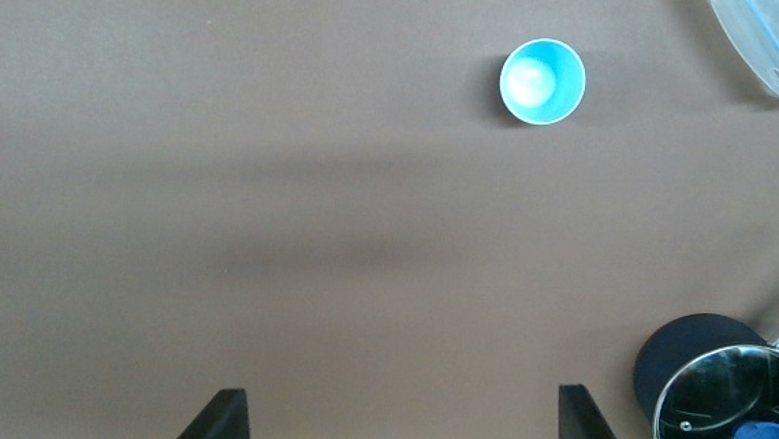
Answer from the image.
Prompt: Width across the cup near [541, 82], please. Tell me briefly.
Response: The width of the cup near [541, 82] is 8.8 centimetres.

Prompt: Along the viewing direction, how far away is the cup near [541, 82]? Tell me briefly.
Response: The range from the camera to the cup near [541, 82] is 55.0 centimetres.

